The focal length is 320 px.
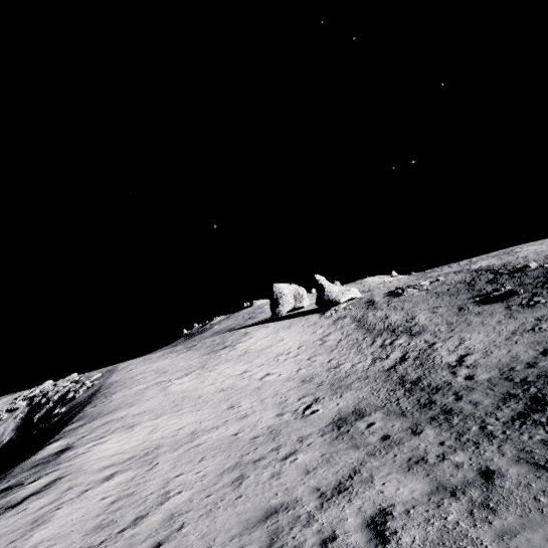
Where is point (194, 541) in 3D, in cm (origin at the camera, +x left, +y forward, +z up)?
(185, 716, -623)

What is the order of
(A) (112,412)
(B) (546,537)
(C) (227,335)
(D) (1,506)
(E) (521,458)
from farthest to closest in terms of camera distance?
(C) (227,335) → (A) (112,412) → (D) (1,506) → (E) (521,458) → (B) (546,537)

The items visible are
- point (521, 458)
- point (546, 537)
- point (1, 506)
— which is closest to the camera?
point (546, 537)

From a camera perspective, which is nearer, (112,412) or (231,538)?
(231,538)

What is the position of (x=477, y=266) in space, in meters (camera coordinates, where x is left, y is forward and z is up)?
(-28.03, 45.52, 0.65)

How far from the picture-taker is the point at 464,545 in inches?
210

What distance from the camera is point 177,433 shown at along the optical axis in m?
16.8

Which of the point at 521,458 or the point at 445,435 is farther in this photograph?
the point at 445,435

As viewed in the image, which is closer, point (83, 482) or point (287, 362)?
point (83, 482)

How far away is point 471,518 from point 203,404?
19.2 m

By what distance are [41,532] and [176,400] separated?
15565mm

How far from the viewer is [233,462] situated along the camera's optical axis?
39.1ft

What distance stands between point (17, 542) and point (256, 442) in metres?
8.26

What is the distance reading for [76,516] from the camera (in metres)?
9.57

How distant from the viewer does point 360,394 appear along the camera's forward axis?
60.1 feet

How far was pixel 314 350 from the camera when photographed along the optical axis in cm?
3321

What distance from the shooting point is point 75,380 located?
149 ft

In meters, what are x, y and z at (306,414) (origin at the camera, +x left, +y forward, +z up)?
(-1.68, 16.87, -7.58)

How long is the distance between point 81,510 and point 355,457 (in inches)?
354

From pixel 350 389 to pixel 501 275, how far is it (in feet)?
91.5

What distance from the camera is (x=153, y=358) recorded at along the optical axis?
150 ft

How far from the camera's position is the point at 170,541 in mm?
7379

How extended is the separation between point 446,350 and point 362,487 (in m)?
17.3
